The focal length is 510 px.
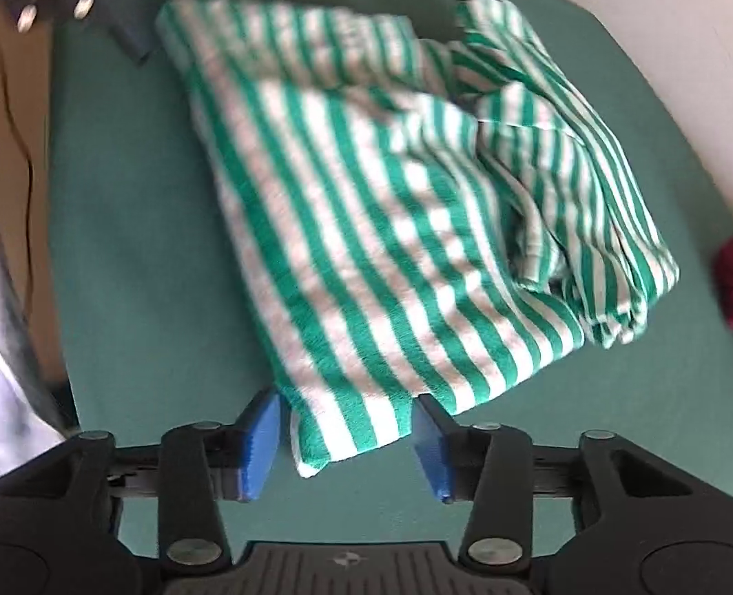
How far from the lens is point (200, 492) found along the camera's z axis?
2.78 inches

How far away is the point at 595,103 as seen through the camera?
48.3cm

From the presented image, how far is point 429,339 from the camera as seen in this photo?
0.196 meters

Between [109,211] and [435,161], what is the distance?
14.4cm

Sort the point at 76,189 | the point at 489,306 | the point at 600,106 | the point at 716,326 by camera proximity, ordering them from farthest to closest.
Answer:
1. the point at 600,106
2. the point at 716,326
3. the point at 489,306
4. the point at 76,189

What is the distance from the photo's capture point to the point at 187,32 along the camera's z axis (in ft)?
0.702

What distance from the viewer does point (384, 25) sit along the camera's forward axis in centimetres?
27.5

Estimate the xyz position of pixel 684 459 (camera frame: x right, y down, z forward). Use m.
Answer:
(0.215, 0.111, 0.288)

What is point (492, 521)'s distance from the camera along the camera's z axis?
0.064 metres

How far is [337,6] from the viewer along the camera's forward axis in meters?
0.327

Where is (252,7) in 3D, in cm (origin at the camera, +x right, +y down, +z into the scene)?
(-5.9, -15.2, 23.5)

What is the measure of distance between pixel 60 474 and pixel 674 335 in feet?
1.318

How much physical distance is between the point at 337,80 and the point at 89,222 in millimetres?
142

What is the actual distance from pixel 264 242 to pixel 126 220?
0.055 meters

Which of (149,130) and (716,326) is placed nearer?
(149,130)

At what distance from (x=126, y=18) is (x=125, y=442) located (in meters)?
0.178

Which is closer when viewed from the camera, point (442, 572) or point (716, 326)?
point (442, 572)

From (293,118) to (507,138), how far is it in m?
0.121

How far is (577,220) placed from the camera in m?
0.244

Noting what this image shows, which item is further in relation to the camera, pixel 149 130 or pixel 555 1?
pixel 555 1

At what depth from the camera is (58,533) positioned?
5.3 cm

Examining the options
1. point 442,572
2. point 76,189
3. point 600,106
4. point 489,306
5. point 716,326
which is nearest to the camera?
point 442,572

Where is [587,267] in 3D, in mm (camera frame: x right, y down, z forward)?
(107, -14, 233)
